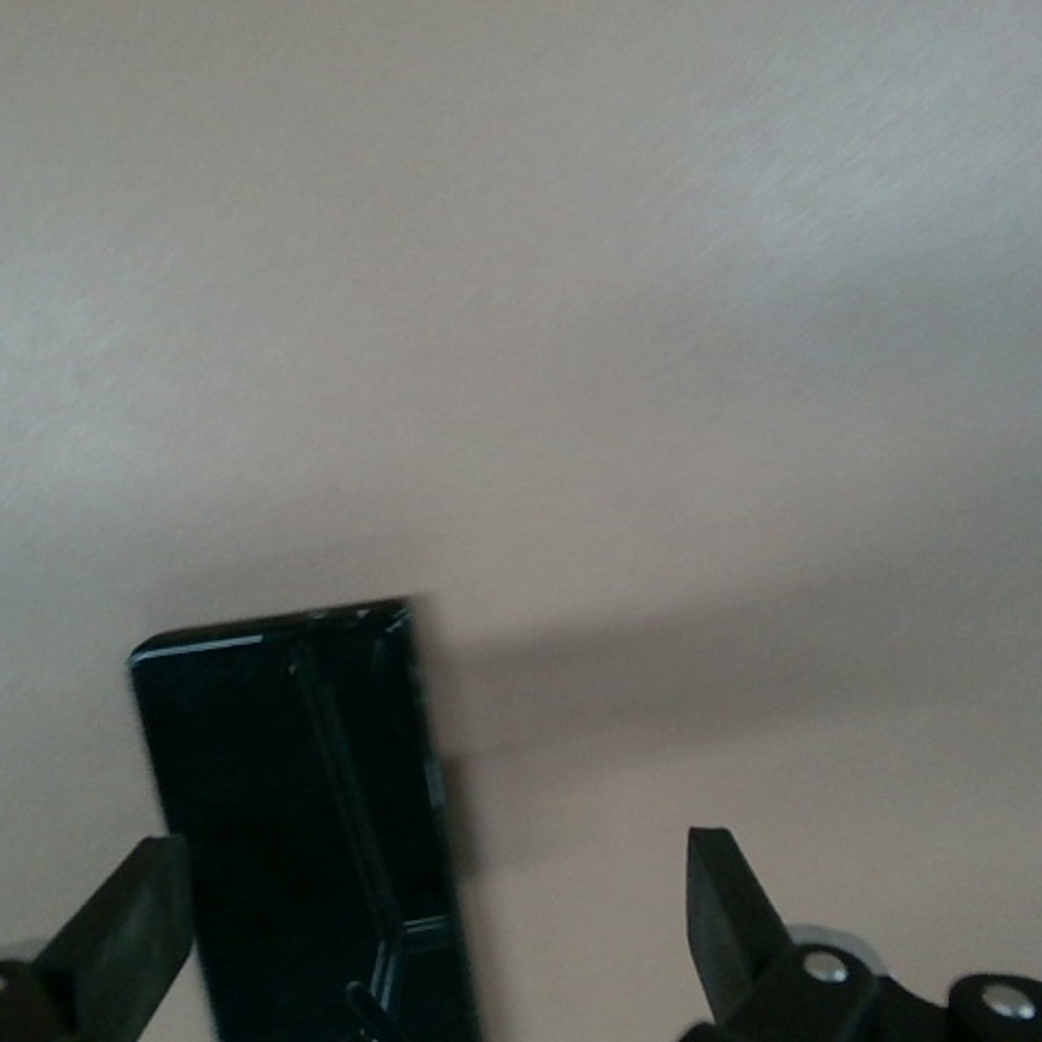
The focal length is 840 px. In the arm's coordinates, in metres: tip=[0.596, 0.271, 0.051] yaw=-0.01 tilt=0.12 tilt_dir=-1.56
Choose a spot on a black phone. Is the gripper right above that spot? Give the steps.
Black phone: pixel (287, 736)
Going straight down, the gripper lands at: (455, 724)
Gap right in the image ~ -0.041 m
Gap up in the image ~ 0.003 m
Image right, in the arm's axes = (cos(yaw), sin(yaw)) = (cos(-0.01), sin(-0.01)) = (1.000, -0.010)
Image up, in the arm's axes = (-sin(yaw), cos(yaw)) = (0.010, 1.000)
Move = gap right * image right + gap up * image up = -0.041 * (1.000, -0.010) + 0.003 * (0.010, 1.000) = (-0.041, 0.003) m
Target = tip + move = (0.596, 0.271) + (-0.041, 0.003) = (0.555, 0.274) m
Length of the move = sqrt((-0.041)**2 + 0.003**2) = 0.041 m
Lined up (within 0.02 m)? 0.041 >= 0.02, so no
